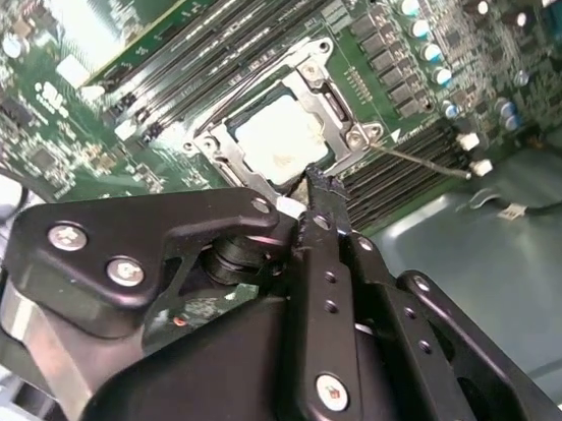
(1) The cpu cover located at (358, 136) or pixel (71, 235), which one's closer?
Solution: Pixel (71, 235)
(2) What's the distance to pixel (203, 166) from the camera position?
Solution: 0.243 m
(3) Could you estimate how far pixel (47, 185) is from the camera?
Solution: 0.247 m
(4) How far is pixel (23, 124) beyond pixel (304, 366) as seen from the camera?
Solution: 0.165 m
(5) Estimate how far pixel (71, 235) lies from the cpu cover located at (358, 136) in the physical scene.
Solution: 0.184 m
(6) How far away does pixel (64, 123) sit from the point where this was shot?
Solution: 0.229 m
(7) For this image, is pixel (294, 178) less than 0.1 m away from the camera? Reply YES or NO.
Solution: NO
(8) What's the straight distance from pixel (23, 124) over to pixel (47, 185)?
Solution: 0.038 m
